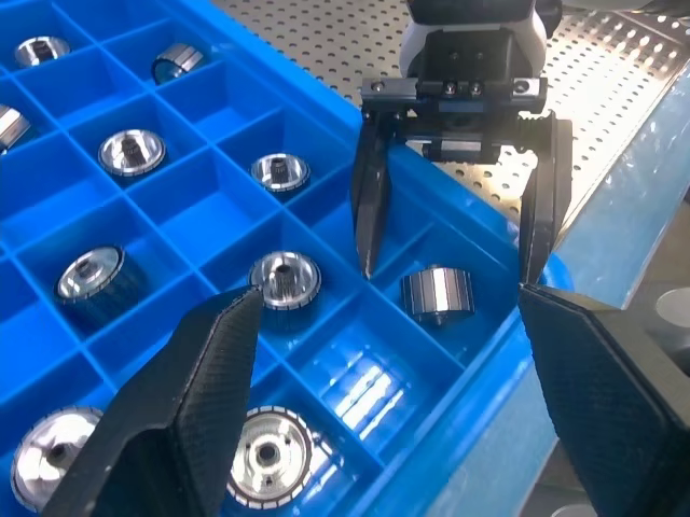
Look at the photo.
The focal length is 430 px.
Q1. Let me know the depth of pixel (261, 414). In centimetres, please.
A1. 16.9

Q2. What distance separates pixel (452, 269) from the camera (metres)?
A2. 0.207

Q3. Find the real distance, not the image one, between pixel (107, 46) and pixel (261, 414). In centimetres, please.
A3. 24.4

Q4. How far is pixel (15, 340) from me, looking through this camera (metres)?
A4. 0.192

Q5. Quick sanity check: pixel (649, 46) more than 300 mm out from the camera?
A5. Yep

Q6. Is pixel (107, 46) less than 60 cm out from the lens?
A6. Yep

